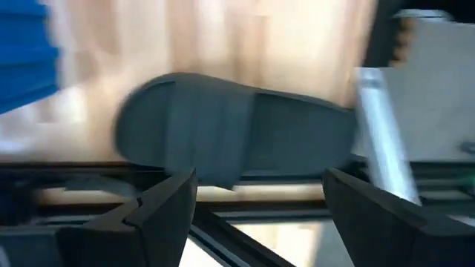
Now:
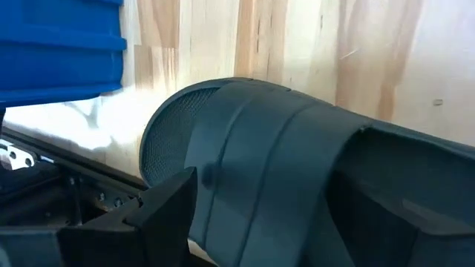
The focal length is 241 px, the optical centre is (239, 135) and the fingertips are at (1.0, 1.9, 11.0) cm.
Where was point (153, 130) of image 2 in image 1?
[125, 118]
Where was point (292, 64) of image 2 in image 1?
[206, 59]
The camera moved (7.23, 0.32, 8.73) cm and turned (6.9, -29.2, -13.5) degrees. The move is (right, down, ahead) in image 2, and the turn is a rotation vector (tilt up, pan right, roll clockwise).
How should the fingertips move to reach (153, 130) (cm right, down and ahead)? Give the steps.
Same point in image 1: (125, 118)
Lens distortion: small
With the camera's turn undone = (125, 118) rotated by (-6.9, 29.2, 13.5) degrees = (258, 138)
Shift in x = 258 - 153 = 105 px
Pixels from centre = 258 - 239 = 19 px
Depth = (focal length × move right - pixels from centre × move ahead) / shift = (241 × 7.23 - 19 × 8.73) / 105 = (1742.43 - 165.87) / 105 = 1576.56 / 105 = 15.0 cm
Right of the camera = (x - centre x) × depth / focal length = (153 - 239) × 15.0 / 241 = -5.4 cm
Down from the camera = (y - centre y) × depth / focal length = (130 - 135) × 15.0 / 241 = -0.3 cm
From the fingertips = (right, down, depth) - fingertips = (-5.4, -0.3, 15.0) - (1.0, 1.9, 11.0) = (-6.4, -2.2, 4.0) cm
Between the fingers? no
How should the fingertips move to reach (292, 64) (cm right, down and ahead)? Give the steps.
Same point in image 1: (206, 59)
Lens distortion: small
With the camera's turn undone = (206, 59) rotated by (-6.9, 29.2, 13.5) degrees = (348, 95)
Shift in x = 348 - 292 = 56 px
Pixels from centre = 348 - 239 = 109 px
Depth = (focal length × move right - pixels from centre × move ahead) / shift = (241 × 7.23 - 109 × 8.73) / 56 = (1742.43 - 951.57) / 56 = 790.86 / 56 = 14.1 cm
Right of the camera = (x - centre x) × depth / focal length = (292 - 239) × 14.1 / 241 = 3.1 cm
Down from the camera = (y - centre y) × depth / focal length = (64 - 135) × 14.1 / 241 = -4.2 cm
From the fingertips = (right, down, depth) - fingertips = (3.1, -4.2, 14.1) - (1.0, 1.9, 11.0) = (2.1, -6.1, 3.1) cm
Between the fingers? no
